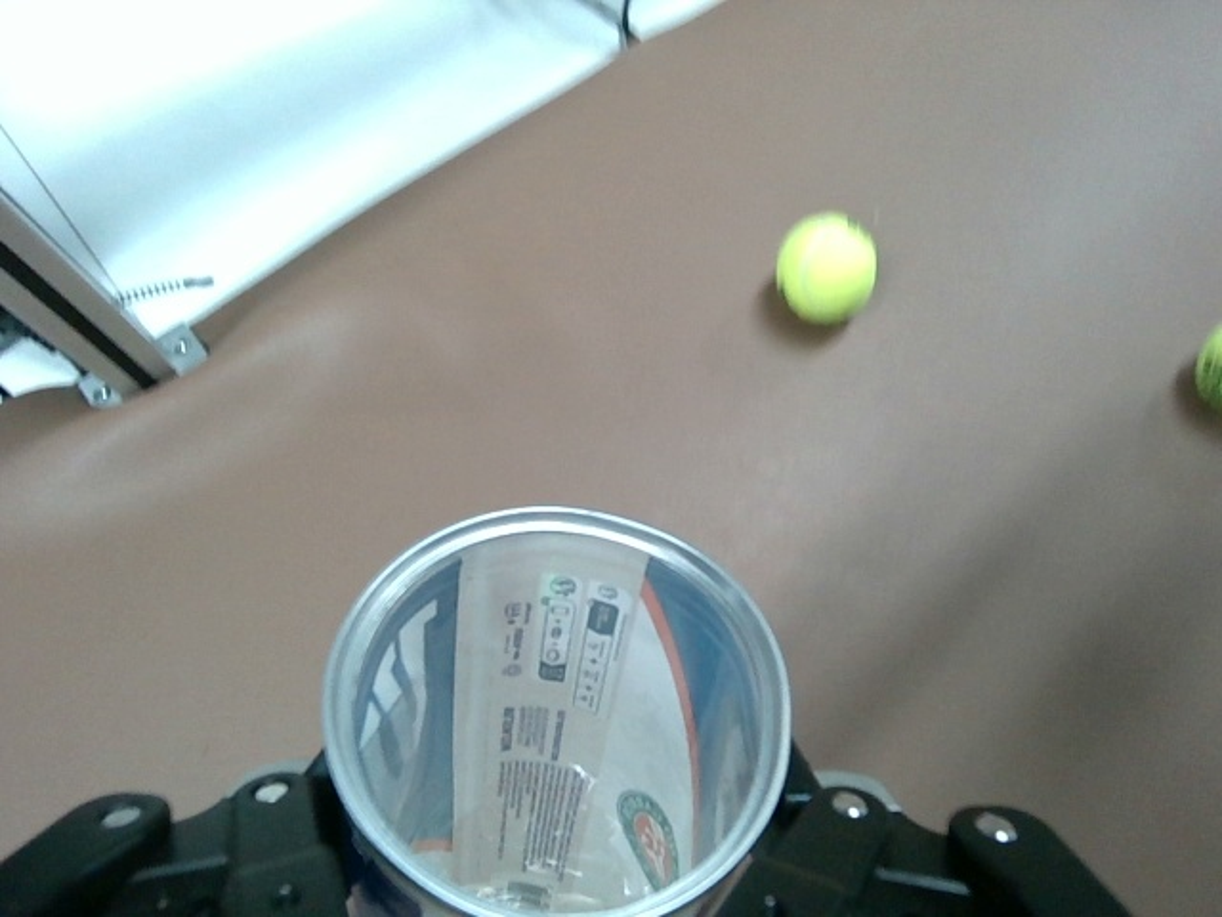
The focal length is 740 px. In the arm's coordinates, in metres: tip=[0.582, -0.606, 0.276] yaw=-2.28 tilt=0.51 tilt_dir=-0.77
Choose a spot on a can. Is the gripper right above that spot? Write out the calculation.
Can: pixel (558, 688)
Spot straight below the gripper: (572, 749)
Gap right in the picture: about -0.003 m
Gap up in the picture: about 0.013 m
Picture right, in the arm's axes = (cos(yaw), sin(yaw)) = (cos(-2.28), sin(-2.28)) = (-0.651, -0.759)
Picture up, in the arm's axes = (-sin(yaw), cos(yaw)) = (0.759, -0.651)
Move = gap right * picture right + gap up * picture up = -0.003 * (-0.651, -0.759) + 0.013 * (0.759, -0.651) = (0.012, -0.006) m
New position = tip + move = (0.582, -0.606) + (0.012, -0.006) = (0.594, -0.612) m
Distance to move = sqrt(0.012^2 + (-0.006)^2) = 0.013 m
Lined up (within 0.02 m)? 0.013 < 0.02, so yes
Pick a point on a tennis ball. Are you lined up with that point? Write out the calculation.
Tennis ball: pixel (825, 262)
Spot straight below the gripper: (572, 749)
Gap right in the picture: about 0.160 m
Gap up in the picture: about 0.313 m
Picture right, in the arm's axes = (cos(yaw), sin(yaw)) = (cos(-2.28), sin(-2.28)) = (-0.651, -0.759)
Picture up, in the arm's axes = (-sin(yaw), cos(yaw)) = (0.759, -0.651)
Move = gap right * picture right + gap up * picture up = 0.160 * (-0.651, -0.759) + 0.313 * (0.759, -0.651) = (0.133, -0.325) m
New position = tip + move = (0.582, -0.606) + (0.133, -0.325) = (0.715, -0.931) m
Distance to move = sqrt(0.133^2 + (-0.325)^2) = 0.351 m
Lined up (within 0.02 m)? 0.351 >= 0.02, so no
